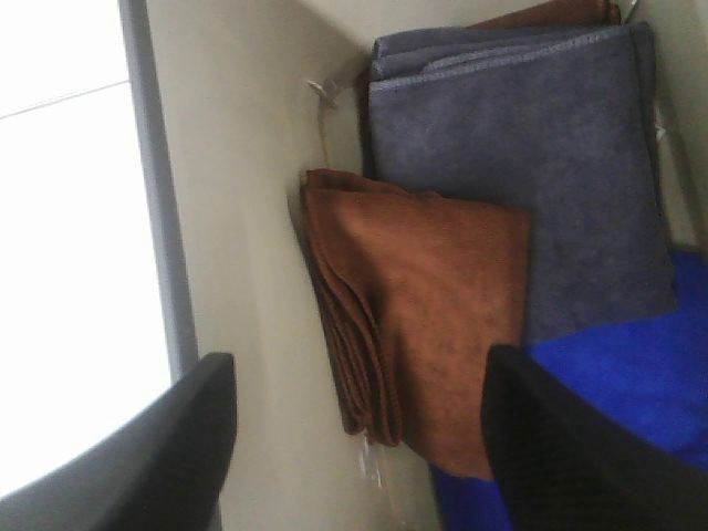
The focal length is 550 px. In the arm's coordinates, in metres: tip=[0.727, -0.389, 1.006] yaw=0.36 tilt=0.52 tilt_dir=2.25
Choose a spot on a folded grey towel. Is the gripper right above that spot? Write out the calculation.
Folded grey towel: pixel (520, 145)
Where the gripper would land: (407, 347)
Error right in the image ≈ 0.067 m
Error up in the image ≈ 0.116 m
Image right, in the arm's axes = (cos(yaw), sin(yaw)) = (cos(0.36), sin(0.36)) = (0.936, 0.352)
Image up, in the arm's axes = (-sin(yaw), cos(yaw)) = (-0.352, 0.936)
Move = error right * image right + error up * image up = 0.067 * (0.936, 0.352) + 0.116 * (-0.352, 0.936) = (0.022, 0.132) m
New position = tip + move = (0.727, -0.389) + (0.022, 0.132) = (0.749, -0.257) m
Distance to move = sqrt(0.022^2 + 0.132^2) = 0.134 m
Lined up (within 0.02 m)? 0.134 >= 0.02, so no
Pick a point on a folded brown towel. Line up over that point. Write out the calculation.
Folded brown towel: pixel (426, 326)
Where the gripper would land: (407, 347)
Error right in the image ≈ 0.011 m
Error up in the image ≈ 0.011 m
Image right, in the arm's axes = (cos(yaw), sin(yaw)) = (cos(0.36), sin(0.36)) = (0.936, 0.352)
Image up, in the arm's axes = (-sin(yaw), cos(yaw)) = (-0.352, 0.936)
Move = error right * image right + error up * image up = 0.011 * (0.936, 0.352) + 0.011 * (-0.352, 0.936) = (0.006, 0.014) m
New position = tip + move = (0.727, -0.389) + (0.006, 0.014) = (0.733, -0.375) m
Distance to move = sqrt(0.006^2 + 0.014^2) = 0.015 m
Lined up already (within 0.02 m)? 0.015 < 0.02, so yes
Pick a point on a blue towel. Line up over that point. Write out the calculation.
Blue towel: pixel (618, 399)
Where the gripper would land: (407, 347)
Error right in the image ≈ 0.117 m
Error up in the image ≈ -0.030 m
Image right, in the arm's axes = (cos(yaw), sin(yaw)) = (cos(0.36), sin(0.36)) = (0.936, 0.352)
Image up, in the arm's axes = (-sin(yaw), cos(yaw)) = (-0.352, 0.936)
Move = error right * image right + error up * image up = 0.117 * (0.936, 0.352) + (-0.030) * (-0.352, 0.936) = (0.120, 0.013) m
New position = tip + move = (0.727, -0.389) + (0.120, 0.013) = (0.847, -0.376) m
Distance to move = sqrt(0.120^2 + 0.013^2) = 0.121 m
Lined up already (within 0.02 m)? 0.121 >= 0.02, so no
